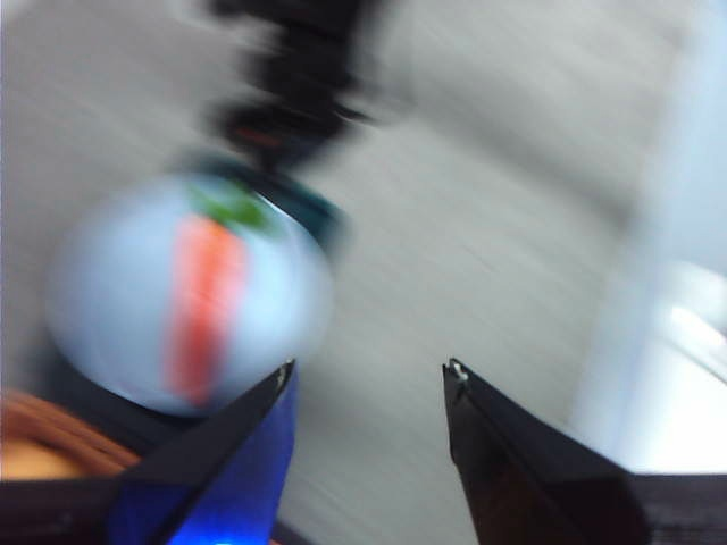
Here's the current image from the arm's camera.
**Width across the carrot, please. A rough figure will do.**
52mm

